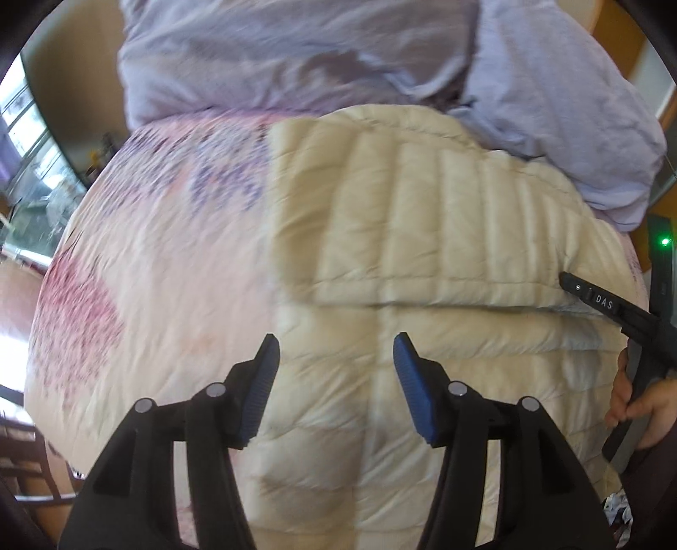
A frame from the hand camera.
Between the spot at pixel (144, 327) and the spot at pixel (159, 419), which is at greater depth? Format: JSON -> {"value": "spot at pixel (144, 327)"}
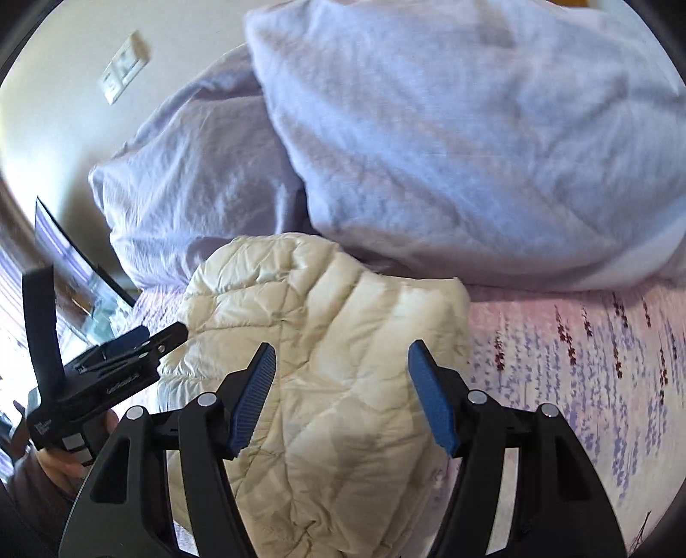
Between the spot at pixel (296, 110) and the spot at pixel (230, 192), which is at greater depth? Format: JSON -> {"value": "spot at pixel (230, 192)"}
